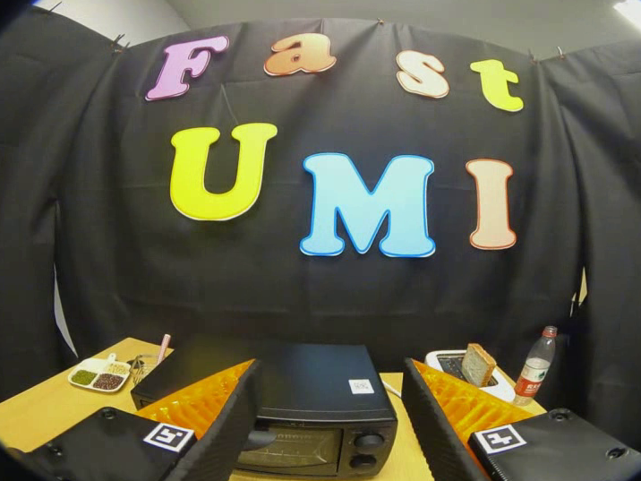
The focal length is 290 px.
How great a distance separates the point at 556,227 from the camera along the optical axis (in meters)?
0.658

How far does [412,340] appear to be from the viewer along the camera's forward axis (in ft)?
2.355

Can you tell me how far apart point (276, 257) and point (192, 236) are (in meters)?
0.240

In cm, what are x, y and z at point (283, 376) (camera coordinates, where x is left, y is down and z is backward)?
(5.6, 21.9, -36.3)

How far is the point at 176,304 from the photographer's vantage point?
71.7 cm

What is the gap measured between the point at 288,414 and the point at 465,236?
681mm

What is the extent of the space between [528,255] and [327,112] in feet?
2.508

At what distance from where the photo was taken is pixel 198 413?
82 millimetres

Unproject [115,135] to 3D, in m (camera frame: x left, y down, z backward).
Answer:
(0.710, -0.410, -0.731)

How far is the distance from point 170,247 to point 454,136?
89.2cm

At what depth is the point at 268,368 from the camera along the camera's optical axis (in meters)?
0.384

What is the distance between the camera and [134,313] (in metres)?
0.717

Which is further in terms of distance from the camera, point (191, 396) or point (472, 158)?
point (472, 158)

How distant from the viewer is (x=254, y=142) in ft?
2.429

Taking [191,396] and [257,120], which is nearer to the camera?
[191,396]

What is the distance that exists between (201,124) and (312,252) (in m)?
0.553

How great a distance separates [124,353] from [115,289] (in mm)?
247

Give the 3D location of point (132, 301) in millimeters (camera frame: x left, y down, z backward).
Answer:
(576, 206, -717)

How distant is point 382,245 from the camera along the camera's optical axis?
2.373 ft

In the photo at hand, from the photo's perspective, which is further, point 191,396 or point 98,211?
point 98,211

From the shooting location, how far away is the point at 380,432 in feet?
0.809
